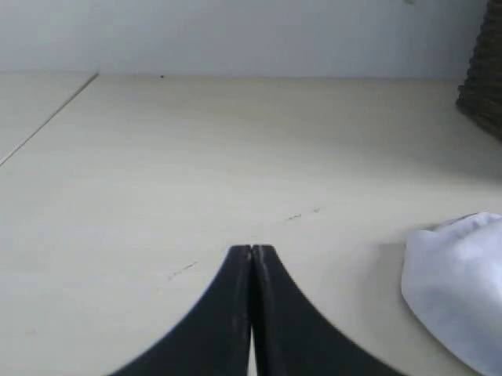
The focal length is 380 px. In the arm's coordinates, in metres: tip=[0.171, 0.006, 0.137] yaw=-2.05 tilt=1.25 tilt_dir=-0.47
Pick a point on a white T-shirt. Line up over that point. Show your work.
White T-shirt: at (459, 291)
Going straight down, the gripper lands: below the image
Gap right in the image ≈ 0.154 m
Gap up in the image ≈ 0.100 m
Image right, in the arm's axes = (cos(yaw), sin(yaw)) = (cos(-2.05), sin(-2.05)) = (-0.461, -0.887)
Image up, in the arm's axes = (-sin(yaw), cos(yaw)) = (0.887, -0.461)
Move = gap right · image right + gap up · image up = 0.154 · (-0.461, -0.887) + 0.100 · (0.887, -0.461) = (0.018, -0.183) m
New position = tip + move = (0.171, 0.006) + (0.018, -0.183) = (0.189, -0.177) m
Length of the move = √(0.018² + (-0.183)²) = 0.184 m
Already lined up (within 0.02 m)? 0.184 ≥ 0.02, so no
